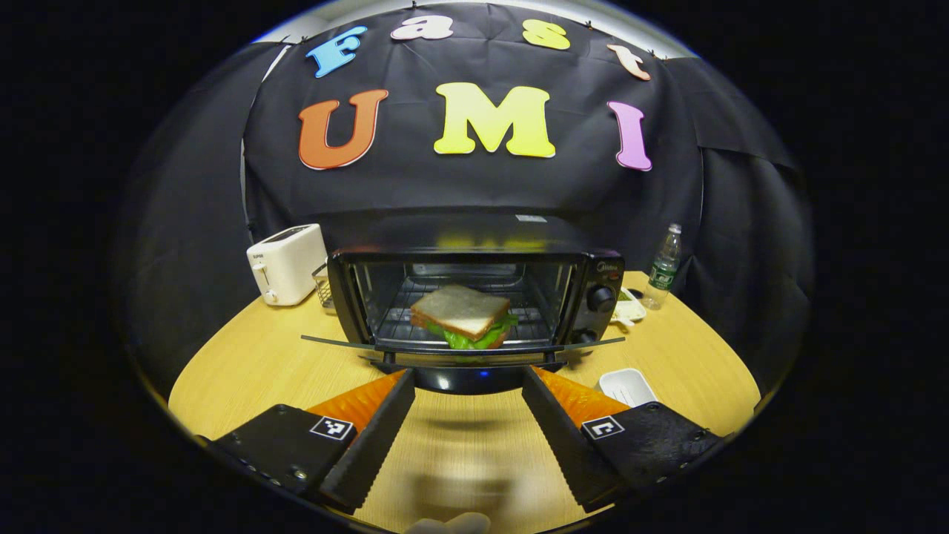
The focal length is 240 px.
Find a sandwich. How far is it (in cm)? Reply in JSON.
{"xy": [463, 314], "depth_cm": 28.2}
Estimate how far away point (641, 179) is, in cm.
56.3
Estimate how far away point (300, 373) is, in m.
0.26
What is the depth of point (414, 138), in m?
0.52
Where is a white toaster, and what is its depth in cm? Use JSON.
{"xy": [285, 258], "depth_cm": 37.1}
